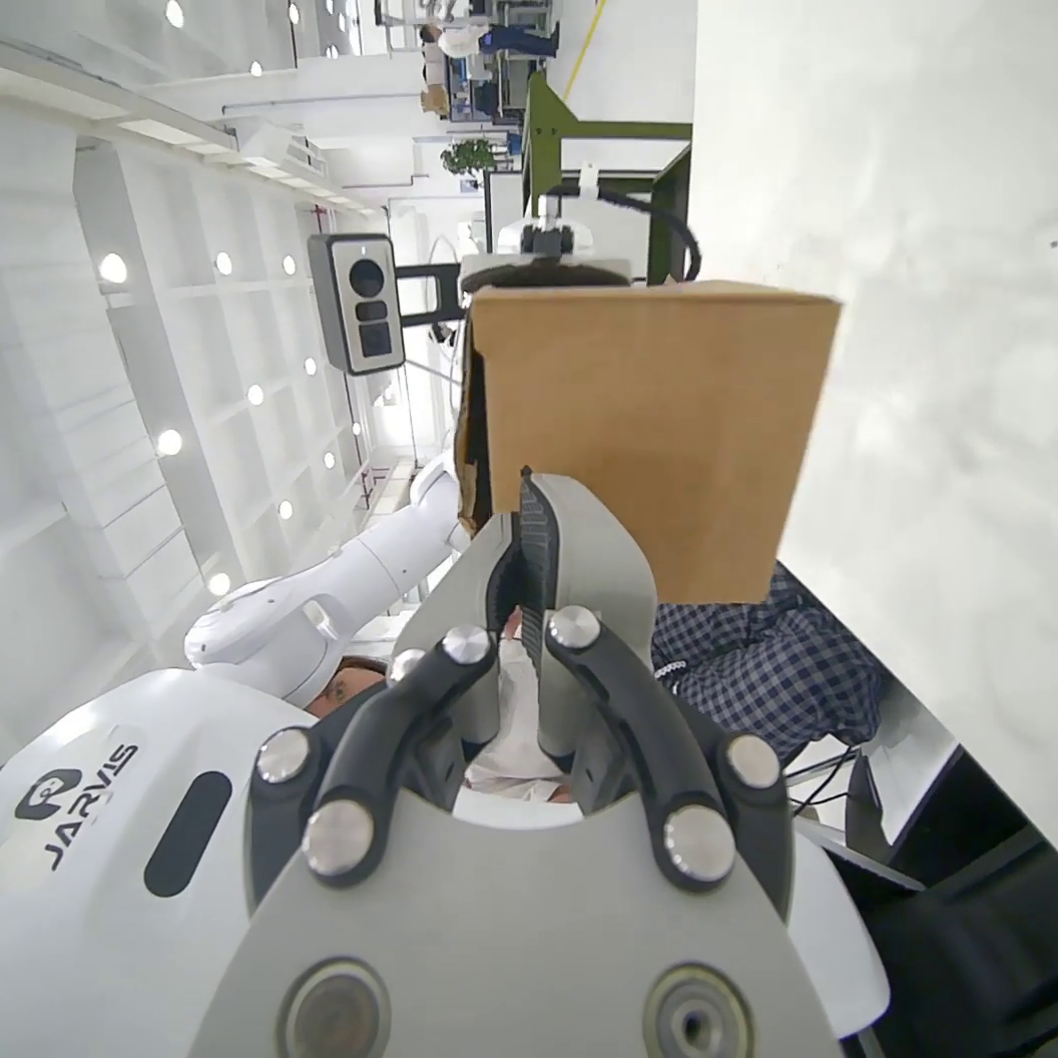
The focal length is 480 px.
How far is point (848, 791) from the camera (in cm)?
72.2
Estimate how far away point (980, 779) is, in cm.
51.0
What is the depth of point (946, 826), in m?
0.546
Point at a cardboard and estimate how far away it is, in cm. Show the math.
Pixel: (676, 402)
Opposite edges: (463, 398), (801, 460)
Size in the image = √((801 − 463)² + (460 − 398)²) = 344 px
Actual size ≈ 8.4 cm
Depth = focal length × actual size / size in the image = 480 × 8.4 / 344 = 11.7 cm
